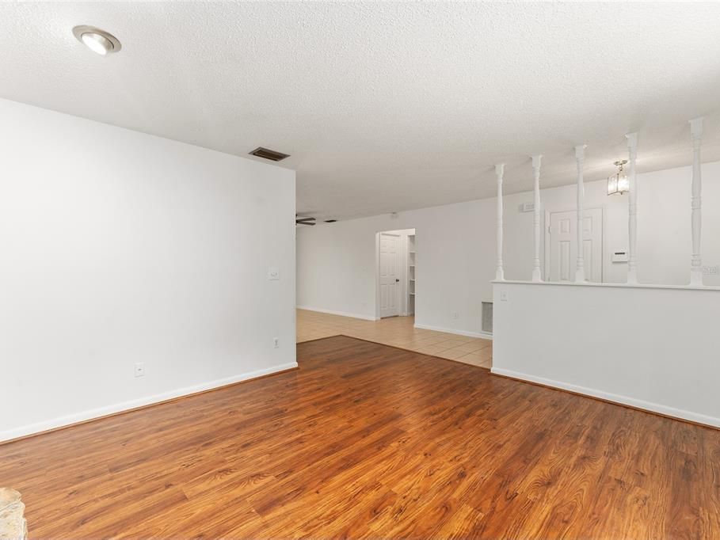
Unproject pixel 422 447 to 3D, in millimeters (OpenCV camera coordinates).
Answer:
(430, 1251, 2324)

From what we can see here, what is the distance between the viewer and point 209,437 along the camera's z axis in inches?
93.7

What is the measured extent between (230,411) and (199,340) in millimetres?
832

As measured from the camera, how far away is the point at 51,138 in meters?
2.42

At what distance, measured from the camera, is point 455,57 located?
1946mm

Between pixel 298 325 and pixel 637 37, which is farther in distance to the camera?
pixel 298 325

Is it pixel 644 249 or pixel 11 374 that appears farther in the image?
pixel 644 249

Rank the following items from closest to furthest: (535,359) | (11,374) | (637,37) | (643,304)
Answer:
(637,37) < (11,374) < (643,304) < (535,359)

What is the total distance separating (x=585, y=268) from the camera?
4.96 m

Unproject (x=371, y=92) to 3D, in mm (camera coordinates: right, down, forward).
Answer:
(68, -1244, 2291)

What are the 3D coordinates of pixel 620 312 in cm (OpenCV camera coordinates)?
(248, 41, 328)

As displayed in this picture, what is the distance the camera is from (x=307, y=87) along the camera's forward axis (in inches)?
86.7

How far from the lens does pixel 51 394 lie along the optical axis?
241 centimetres

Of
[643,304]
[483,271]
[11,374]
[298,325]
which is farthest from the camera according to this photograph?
[298,325]

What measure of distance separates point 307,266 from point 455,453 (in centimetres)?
756

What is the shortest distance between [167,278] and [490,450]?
3.07 metres

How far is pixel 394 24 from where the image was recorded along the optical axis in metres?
1.67

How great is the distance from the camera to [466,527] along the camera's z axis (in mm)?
1612

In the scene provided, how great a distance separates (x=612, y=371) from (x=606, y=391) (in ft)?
0.67

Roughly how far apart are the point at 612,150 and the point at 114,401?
17.7 ft

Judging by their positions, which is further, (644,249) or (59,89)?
(644,249)

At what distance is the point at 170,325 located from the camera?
304 centimetres

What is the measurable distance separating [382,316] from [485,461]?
5761 mm
